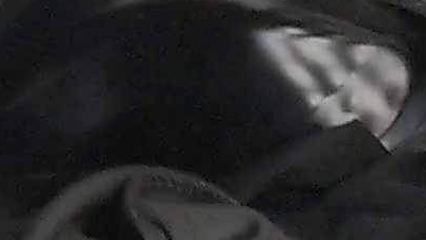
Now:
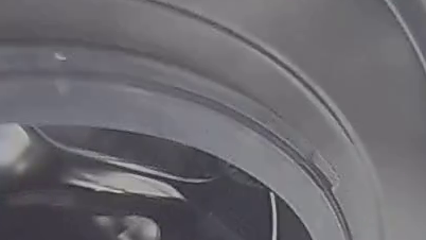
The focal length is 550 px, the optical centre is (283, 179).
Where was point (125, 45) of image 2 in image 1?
out of view
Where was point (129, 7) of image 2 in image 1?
out of view
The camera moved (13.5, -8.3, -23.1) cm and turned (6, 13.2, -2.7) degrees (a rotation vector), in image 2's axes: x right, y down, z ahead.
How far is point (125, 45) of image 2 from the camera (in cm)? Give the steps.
Same point in image 1: out of view, so can't triangulate
Depth by eye ≈ 15.5 cm
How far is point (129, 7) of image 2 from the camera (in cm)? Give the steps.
Same point in image 1: out of view, so can't triangulate
Depth by eye ≈ 14.9 cm
